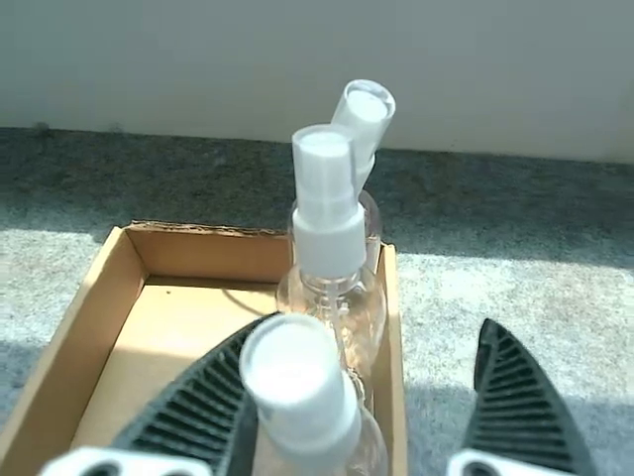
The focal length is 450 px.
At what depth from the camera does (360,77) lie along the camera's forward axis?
1.062 feet

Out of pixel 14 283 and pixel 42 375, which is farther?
pixel 14 283

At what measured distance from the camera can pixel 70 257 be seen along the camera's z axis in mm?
281

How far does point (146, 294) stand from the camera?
0.26 meters

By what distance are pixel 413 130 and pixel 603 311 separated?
0.18 metres

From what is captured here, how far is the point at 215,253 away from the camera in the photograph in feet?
0.83

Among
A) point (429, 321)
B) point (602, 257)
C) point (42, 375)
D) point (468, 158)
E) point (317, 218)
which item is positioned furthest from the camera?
point (468, 158)

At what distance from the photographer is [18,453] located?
16.8 centimetres

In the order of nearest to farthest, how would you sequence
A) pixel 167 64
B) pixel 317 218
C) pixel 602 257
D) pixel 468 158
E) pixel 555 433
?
pixel 555 433
pixel 317 218
pixel 602 257
pixel 167 64
pixel 468 158

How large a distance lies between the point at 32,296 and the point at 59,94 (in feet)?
0.58

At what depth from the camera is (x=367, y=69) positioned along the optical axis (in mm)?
319

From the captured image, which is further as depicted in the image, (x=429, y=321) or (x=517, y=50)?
(x=517, y=50)

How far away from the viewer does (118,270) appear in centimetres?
23.7

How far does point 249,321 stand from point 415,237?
0.12 meters

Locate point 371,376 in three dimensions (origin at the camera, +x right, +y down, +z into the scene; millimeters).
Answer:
(21, 65, 211)

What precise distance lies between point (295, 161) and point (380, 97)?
0.04 meters

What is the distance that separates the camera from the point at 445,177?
13.40 inches

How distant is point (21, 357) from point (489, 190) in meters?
0.31

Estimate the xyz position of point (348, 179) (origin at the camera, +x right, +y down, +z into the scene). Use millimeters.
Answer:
(6, -17, 126)

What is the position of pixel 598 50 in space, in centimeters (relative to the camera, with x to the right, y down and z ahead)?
(17.9, -12.5, 29.6)

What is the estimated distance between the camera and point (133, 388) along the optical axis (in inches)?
8.75

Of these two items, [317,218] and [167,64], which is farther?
[167,64]

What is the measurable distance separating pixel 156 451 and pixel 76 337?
0.15 m
